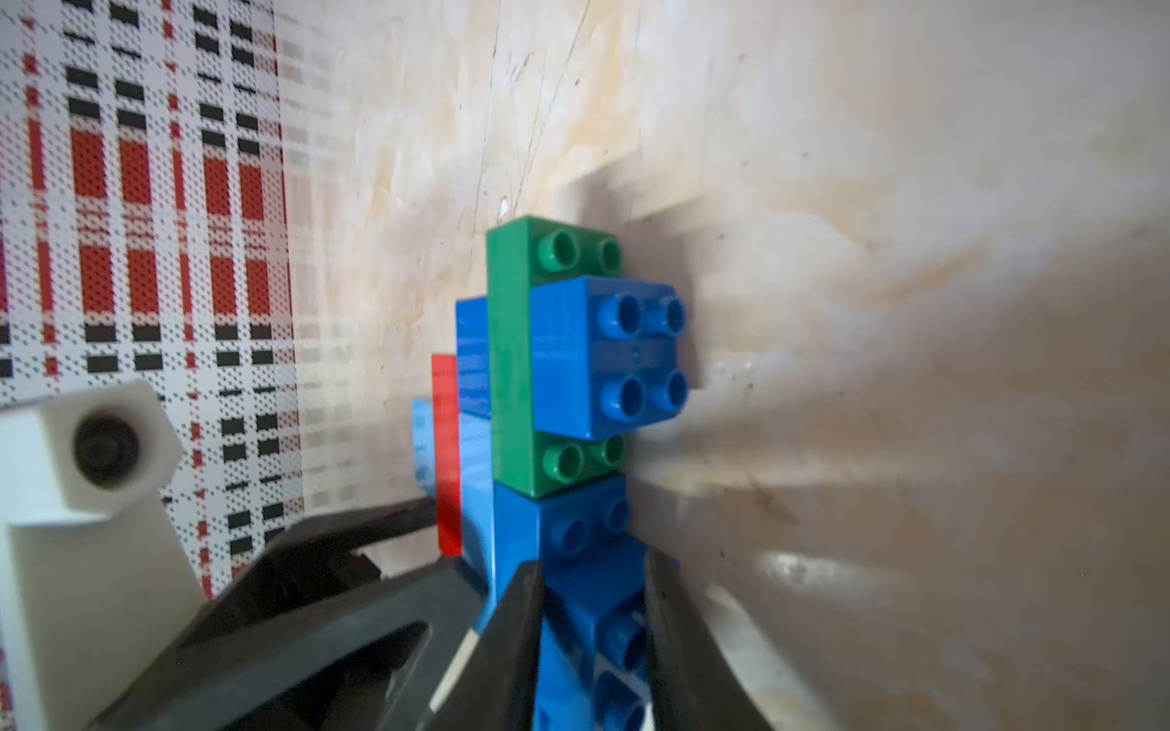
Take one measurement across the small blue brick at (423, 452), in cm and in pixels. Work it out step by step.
Physical span ≈ 3.4 cm
Opposite edges: (421, 399), (426, 493)
Span in the image = √((426 - 421)² + (493 - 399)²) = 94 px
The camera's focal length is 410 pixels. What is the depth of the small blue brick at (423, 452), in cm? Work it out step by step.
Distance = focal length · physical span / span in the image = 410 · 3.4 / 94 = 14.8 cm
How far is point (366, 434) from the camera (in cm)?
31.2
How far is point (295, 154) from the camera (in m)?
0.46
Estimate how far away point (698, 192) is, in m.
0.10
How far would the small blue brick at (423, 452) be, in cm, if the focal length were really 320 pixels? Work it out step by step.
Distance = focal length · physical span / span in the image = 320 · 3.4 / 94 = 11.6 cm
